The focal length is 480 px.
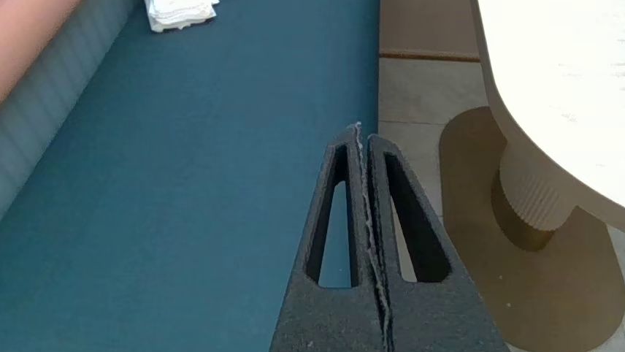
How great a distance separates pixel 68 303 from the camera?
57.7cm

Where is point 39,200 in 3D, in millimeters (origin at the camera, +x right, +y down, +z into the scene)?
(-392, 35, 678)

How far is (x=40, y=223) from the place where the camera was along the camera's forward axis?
0.65 metres

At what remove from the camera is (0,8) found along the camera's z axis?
608 mm

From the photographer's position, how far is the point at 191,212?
25.56 inches

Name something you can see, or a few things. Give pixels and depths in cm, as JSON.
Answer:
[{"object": "bench seat", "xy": [177, 185], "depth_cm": 68.0}]

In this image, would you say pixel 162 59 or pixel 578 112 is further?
pixel 162 59

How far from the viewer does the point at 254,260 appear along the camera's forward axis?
0.60 metres

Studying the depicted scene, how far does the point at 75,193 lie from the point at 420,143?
3.236ft

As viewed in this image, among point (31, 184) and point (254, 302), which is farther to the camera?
point (31, 184)

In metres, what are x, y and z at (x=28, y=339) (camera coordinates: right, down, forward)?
(-0.332, 0.191, 0.554)

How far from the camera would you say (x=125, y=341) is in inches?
21.55

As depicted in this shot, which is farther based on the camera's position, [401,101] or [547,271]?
[401,101]

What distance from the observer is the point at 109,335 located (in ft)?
1.81

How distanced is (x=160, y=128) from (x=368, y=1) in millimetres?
526

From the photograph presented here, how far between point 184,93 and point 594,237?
1.01 meters

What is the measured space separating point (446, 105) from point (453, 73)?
158 mm

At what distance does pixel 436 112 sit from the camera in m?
1.44
